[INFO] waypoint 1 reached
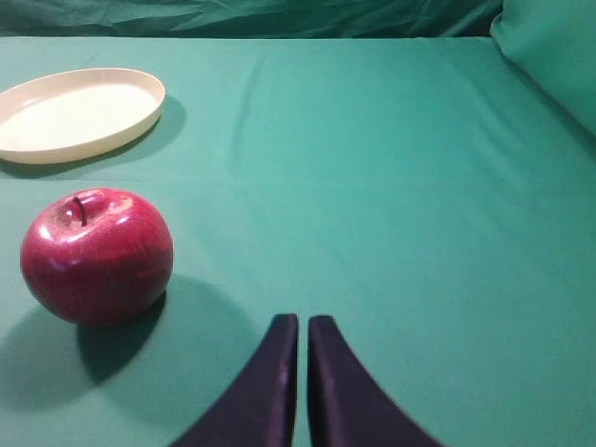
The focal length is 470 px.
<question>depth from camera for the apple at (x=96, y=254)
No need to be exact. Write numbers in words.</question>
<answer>twenty-four centimetres</answer>
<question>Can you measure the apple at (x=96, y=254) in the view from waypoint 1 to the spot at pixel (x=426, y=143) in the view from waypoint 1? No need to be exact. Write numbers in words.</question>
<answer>thirty-one centimetres</answer>
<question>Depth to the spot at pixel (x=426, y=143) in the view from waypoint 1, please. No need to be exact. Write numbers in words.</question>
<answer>forty-four centimetres</answer>
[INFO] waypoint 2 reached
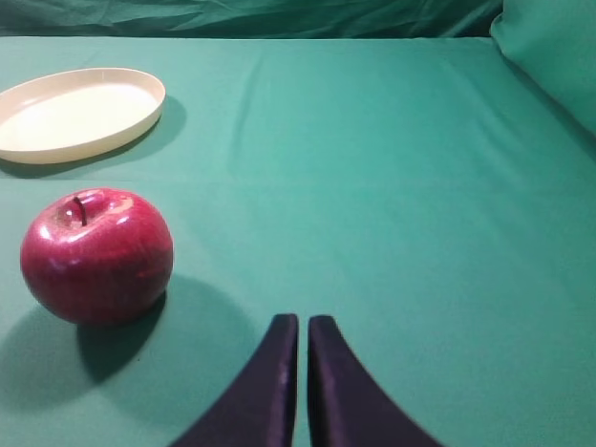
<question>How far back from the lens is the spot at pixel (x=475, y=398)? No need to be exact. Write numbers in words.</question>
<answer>twenty-five centimetres</answer>
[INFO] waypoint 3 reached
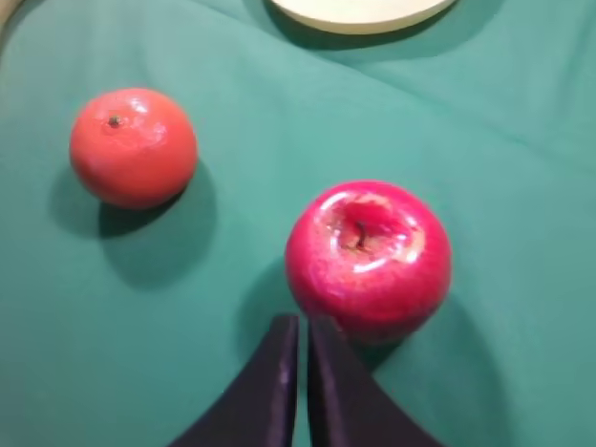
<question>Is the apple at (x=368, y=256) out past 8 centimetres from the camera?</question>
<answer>yes</answer>
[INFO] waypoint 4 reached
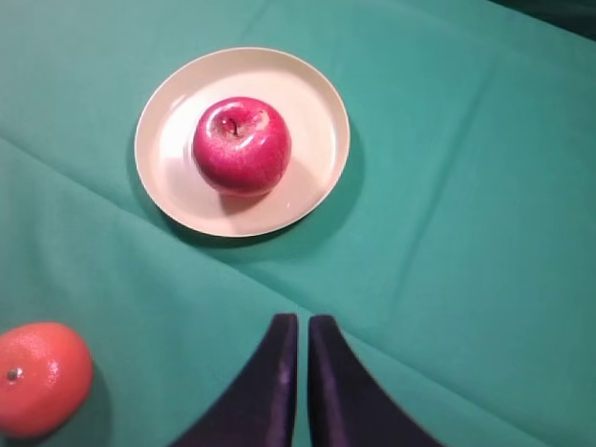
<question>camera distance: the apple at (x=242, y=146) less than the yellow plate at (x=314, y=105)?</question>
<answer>yes</answer>
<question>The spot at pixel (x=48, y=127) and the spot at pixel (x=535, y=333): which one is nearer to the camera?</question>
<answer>the spot at pixel (x=535, y=333)</answer>
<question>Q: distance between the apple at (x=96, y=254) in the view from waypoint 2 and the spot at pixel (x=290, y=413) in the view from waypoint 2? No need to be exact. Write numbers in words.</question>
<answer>eighteen centimetres</answer>
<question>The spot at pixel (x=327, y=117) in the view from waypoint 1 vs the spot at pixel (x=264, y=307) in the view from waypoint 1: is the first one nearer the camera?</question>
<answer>no</answer>
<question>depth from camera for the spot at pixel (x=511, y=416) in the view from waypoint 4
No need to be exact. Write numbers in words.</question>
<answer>thirty-five centimetres</answer>
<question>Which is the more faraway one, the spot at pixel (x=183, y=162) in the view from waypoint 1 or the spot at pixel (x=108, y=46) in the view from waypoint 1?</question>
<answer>the spot at pixel (x=108, y=46) in the view from waypoint 1</answer>
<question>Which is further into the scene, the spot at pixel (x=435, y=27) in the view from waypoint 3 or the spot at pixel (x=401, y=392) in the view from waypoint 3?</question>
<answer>the spot at pixel (x=435, y=27) in the view from waypoint 3</answer>
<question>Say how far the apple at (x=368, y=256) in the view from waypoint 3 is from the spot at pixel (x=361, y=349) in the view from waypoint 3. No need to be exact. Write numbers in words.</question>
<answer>seven centimetres</answer>
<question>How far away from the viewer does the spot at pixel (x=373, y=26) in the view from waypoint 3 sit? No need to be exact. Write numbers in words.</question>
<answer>thirty-three centimetres</answer>
